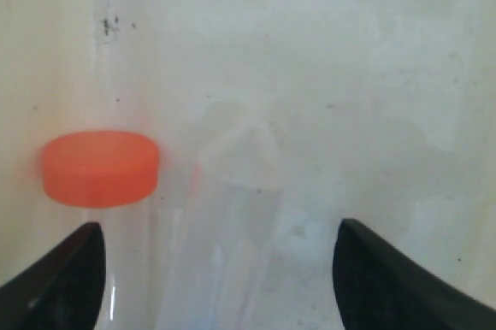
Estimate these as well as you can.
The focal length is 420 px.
<question>Tell me how wide the orange-red cap is. In cm, please. A rough figure will do. Answer in a sentence.</question>
<answer>The width of the orange-red cap is 3 centimeters.</answer>
<question>what depth is the orange-red cap at
In cm, please. A rough figure will do. Answer in a sentence.</question>
<answer>Looking through the camera, the orange-red cap is about 12 centimeters away.</answer>
